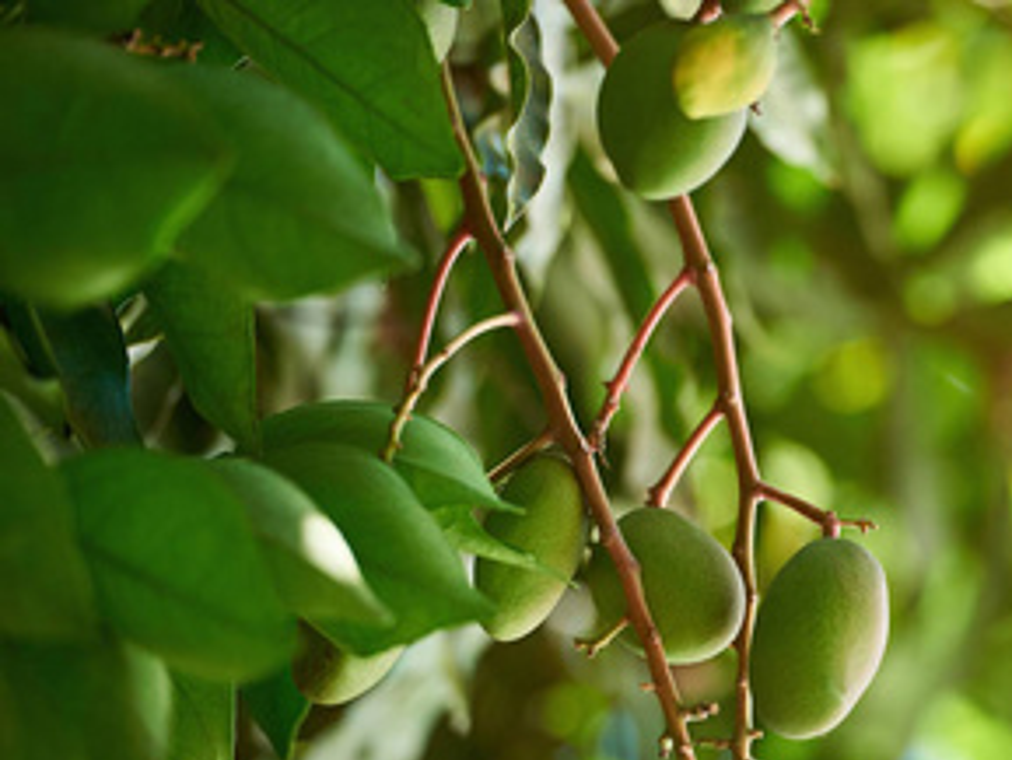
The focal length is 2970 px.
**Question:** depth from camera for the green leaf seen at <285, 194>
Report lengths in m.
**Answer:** Approx. 0.710 m.

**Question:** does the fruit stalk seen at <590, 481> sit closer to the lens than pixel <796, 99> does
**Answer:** Yep.

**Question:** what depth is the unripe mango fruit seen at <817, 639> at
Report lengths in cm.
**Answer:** Approx. 90.9 cm.

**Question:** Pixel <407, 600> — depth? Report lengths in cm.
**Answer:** Approx. 76.3 cm.

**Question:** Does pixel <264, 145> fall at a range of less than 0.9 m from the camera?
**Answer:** Yep.

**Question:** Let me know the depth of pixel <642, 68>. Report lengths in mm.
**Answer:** Approx. 918 mm.

